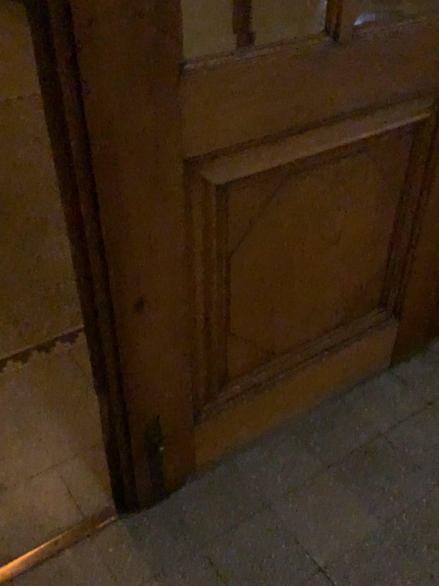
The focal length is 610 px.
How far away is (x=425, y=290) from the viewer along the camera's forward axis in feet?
5.95

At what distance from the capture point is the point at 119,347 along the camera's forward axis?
4.01 ft

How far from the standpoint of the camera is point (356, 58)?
1156 millimetres

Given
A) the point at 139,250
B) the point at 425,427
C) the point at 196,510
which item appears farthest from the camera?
the point at 425,427

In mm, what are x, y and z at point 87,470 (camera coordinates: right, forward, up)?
(-350, 1640, -472)

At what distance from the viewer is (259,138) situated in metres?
1.14

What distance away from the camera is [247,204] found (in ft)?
4.00

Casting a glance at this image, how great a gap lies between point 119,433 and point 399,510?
73cm

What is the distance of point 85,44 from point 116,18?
0.19 ft

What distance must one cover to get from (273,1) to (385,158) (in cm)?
188

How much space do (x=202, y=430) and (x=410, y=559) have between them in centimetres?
57

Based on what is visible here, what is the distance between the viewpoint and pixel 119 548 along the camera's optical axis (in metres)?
1.46

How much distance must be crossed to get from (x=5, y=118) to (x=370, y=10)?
2.28 m

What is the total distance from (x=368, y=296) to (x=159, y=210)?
777 mm

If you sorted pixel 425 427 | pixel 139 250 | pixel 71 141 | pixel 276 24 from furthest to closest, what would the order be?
pixel 276 24 → pixel 425 427 → pixel 139 250 → pixel 71 141

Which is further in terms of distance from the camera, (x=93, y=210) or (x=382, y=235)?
(x=382, y=235)

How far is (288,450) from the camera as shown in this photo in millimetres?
1676

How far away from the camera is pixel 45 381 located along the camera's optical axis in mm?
1898

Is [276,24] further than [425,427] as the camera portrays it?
Yes

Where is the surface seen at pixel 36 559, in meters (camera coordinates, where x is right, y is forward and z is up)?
(-0.42, 1.43, -0.61)

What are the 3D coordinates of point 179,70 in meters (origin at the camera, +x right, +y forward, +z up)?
(-0.06, 0.97, 0.36)

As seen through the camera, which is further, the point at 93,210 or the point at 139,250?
the point at 139,250

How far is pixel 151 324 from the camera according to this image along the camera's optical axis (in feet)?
4.01
